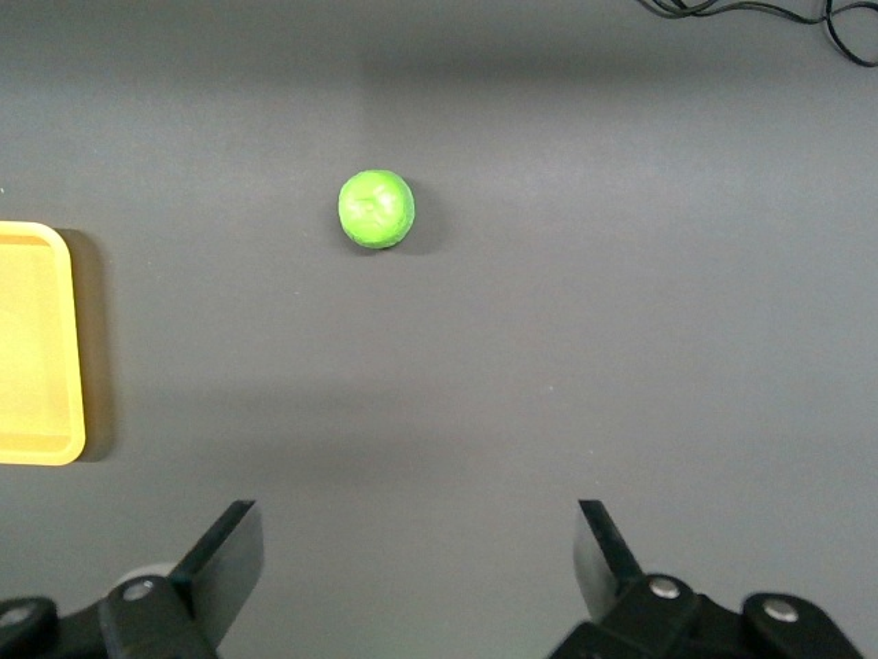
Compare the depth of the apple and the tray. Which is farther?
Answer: the tray
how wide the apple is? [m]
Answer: 0.074 metres
